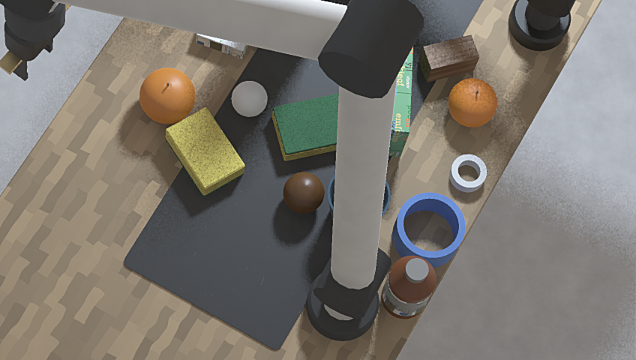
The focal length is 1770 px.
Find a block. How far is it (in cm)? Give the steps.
Pixel: (448, 58)
Edge pixels: (420, 65), (477, 51)
Size in pixels = √((477 − 420)² + (65 − 51)²) = 59 px
Actual size ≈ 8.4 cm
Depth = focal length × actual size / size in pixels = 1770 × 8.4 / 59 = 252.0 cm
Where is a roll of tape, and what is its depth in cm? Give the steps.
Pixel: (475, 164)
Edge pixels: (459, 190), (475, 157)
Size in pixels = √((475 − 459)² + (190 − 157)²) = 37 px
Actual size ≈ 5.3 cm
Depth = focal length × actual size / size in pixels = 1770 × 5.3 / 37 = 253.5 cm
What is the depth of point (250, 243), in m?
2.415
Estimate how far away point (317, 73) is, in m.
2.513
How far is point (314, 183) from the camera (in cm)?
239.7
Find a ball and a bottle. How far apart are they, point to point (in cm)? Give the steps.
Ball: pixel (304, 193), depth ≈ 238.9 cm
Bottle: pixel (408, 286), depth ≈ 230.8 cm
Offset in the image plane ≈ 18.3 cm
Depth offset = 238.9 − 230.8 = 8.1 cm
Straight-line distance = √(offset in the image plane² + depth offset²) = √(18.3² + 8.1²) = 20.0 cm
